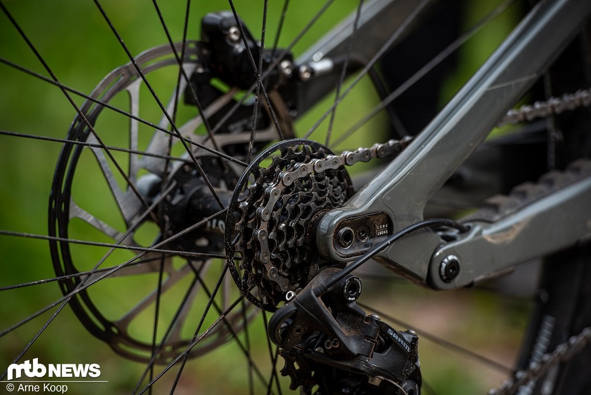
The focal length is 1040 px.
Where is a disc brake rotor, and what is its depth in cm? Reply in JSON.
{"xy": [139, 226], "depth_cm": 67.4}
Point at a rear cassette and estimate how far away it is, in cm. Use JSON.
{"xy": [280, 220], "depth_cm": 56.9}
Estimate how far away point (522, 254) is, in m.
0.683
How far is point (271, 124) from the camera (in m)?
0.739
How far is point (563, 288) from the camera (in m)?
0.803
